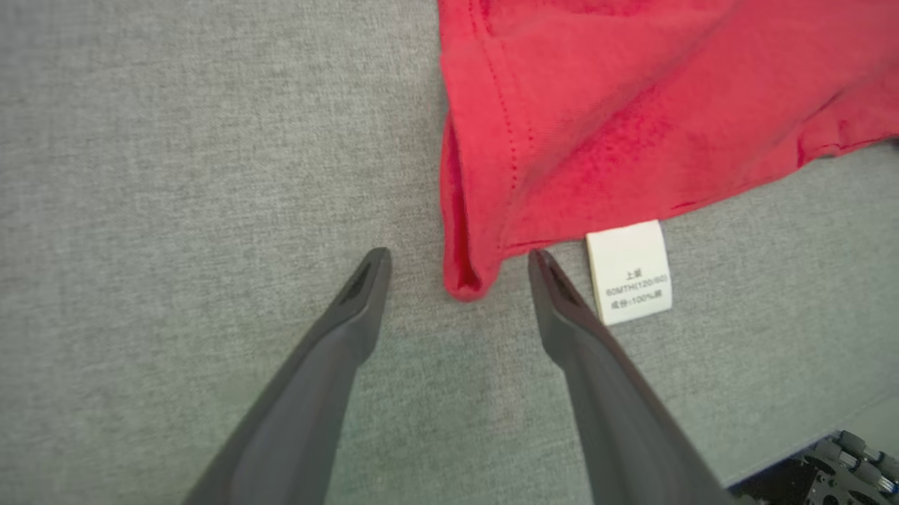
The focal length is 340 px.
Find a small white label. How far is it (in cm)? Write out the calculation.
Position in the image: (629, 271)
Opposite edges: (621, 228), (639, 318)
Apparent size = sqrt((639 - 621)^2 + (318 - 228)^2) = 92 px
True size ≈ 3.2 cm
Distance from the camera = focal length * true size / apparent size = 340 * 3.2 / 92 = 11.8 cm
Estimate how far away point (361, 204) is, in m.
0.11
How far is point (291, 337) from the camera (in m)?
0.10
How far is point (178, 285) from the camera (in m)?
0.10
